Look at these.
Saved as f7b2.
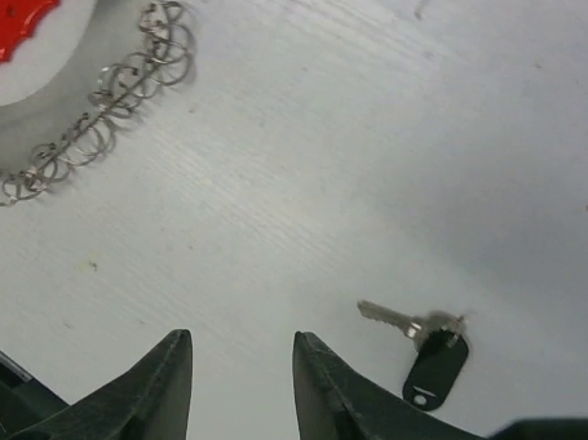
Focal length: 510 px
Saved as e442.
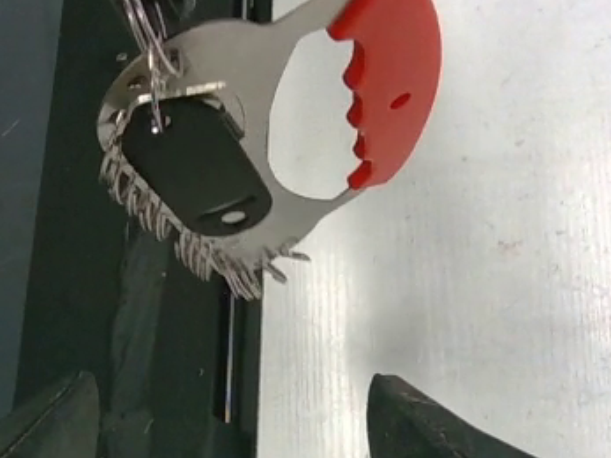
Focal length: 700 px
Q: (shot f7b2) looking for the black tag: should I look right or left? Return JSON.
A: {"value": "right"}
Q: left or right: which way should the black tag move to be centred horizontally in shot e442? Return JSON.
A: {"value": "right"}
